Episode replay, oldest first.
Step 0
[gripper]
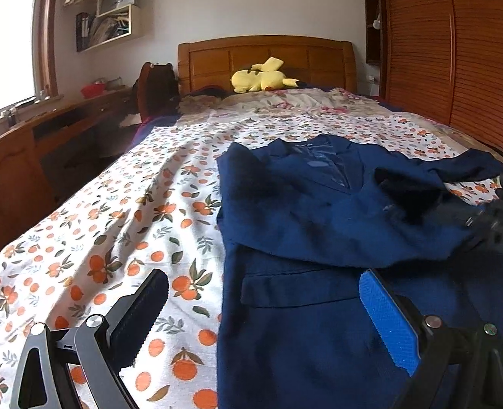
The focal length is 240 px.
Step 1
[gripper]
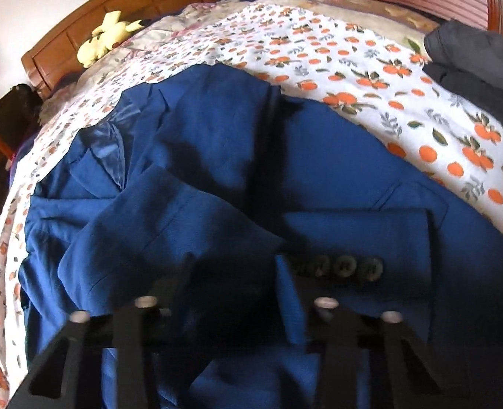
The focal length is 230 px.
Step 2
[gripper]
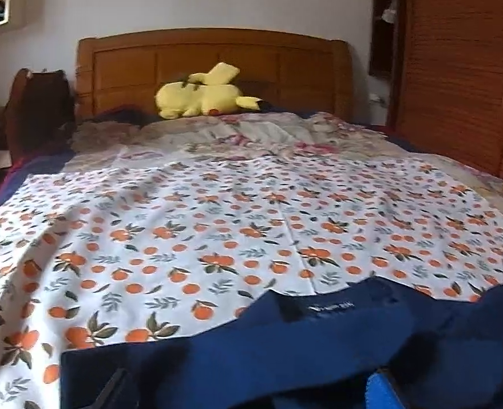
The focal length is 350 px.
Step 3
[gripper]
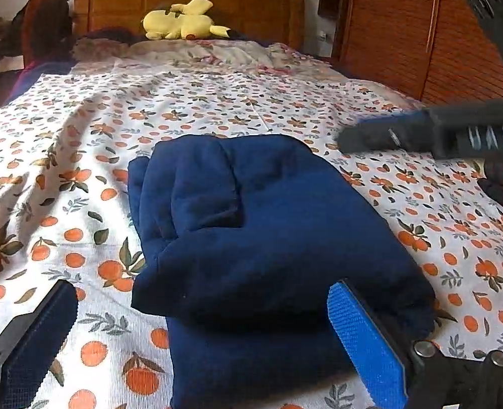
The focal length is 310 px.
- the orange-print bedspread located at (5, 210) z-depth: 25.5 cm
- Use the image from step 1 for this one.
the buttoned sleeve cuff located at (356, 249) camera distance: 12.0 cm
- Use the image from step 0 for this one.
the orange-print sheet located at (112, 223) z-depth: 34.0 cm
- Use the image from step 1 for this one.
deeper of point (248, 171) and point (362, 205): point (248, 171)
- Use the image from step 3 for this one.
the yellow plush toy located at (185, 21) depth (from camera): 147.9 cm
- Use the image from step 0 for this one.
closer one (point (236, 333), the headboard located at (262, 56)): point (236, 333)
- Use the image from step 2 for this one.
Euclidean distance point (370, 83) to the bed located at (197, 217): 186.9 cm
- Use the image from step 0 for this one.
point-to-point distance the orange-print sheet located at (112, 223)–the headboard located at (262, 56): 180.4 cm
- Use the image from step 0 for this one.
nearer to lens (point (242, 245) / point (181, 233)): point (242, 245)
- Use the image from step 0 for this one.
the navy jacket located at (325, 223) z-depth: 32.7 cm
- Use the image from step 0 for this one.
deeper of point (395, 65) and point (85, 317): point (395, 65)
